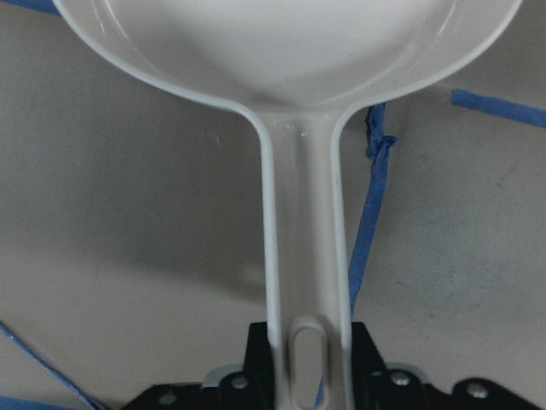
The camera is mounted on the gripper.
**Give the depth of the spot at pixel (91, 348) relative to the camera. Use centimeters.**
~24.1 cm.

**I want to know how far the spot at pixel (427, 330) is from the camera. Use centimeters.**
~24.9 cm.

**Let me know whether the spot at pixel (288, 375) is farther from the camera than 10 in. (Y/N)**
N.

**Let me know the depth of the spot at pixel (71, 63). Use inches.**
~8.7 in.

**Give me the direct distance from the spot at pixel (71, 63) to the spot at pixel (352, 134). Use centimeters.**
~16.4 cm.

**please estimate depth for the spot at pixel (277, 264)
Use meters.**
~0.150 m.

